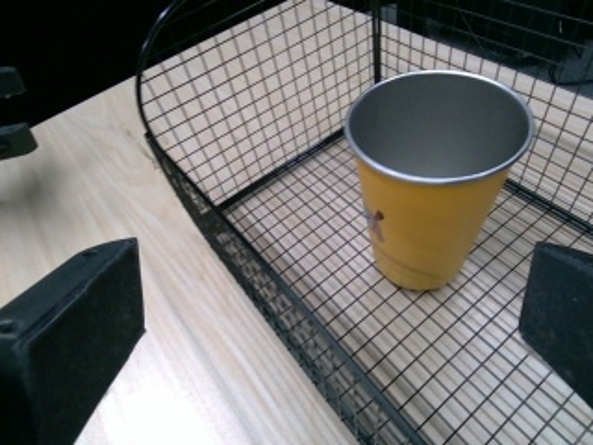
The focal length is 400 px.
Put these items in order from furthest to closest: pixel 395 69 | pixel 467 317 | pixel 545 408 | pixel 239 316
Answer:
pixel 395 69, pixel 239 316, pixel 467 317, pixel 545 408

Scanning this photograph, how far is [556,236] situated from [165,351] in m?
0.28

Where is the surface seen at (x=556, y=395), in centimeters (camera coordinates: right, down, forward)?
(13.9, 9.3, 21.6)

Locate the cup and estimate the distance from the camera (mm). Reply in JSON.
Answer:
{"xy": [430, 186], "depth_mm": 170}

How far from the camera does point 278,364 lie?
255 millimetres

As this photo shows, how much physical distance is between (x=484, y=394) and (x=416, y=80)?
0.579 feet

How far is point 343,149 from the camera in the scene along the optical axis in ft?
1.21

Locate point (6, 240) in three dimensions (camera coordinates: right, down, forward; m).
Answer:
(-0.268, 0.016, 0.365)

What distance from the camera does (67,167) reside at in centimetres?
42.1

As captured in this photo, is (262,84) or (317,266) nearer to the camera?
(317,266)

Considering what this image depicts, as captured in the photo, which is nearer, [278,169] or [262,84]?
[278,169]

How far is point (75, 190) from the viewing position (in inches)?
15.56

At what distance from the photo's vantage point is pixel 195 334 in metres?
0.28

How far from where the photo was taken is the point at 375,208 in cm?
21.1

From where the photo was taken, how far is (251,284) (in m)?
0.29

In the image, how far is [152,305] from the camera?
0.30m

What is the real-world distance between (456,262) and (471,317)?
4.0cm

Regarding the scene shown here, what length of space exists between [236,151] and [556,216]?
274mm
